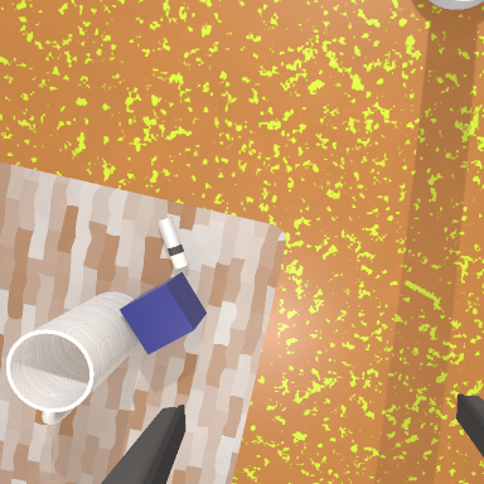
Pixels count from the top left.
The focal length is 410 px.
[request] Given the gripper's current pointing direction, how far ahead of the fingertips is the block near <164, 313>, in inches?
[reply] 10.1 inches.
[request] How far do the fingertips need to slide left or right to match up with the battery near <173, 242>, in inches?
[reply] 4.5 inches left.
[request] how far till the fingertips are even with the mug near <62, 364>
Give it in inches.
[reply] 10.1 inches.
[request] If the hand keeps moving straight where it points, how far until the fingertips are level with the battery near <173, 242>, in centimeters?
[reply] 29.2 centimeters.
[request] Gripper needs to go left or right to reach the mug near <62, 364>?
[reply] Left.
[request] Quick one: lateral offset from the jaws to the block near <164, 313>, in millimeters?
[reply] 117 millimeters left.
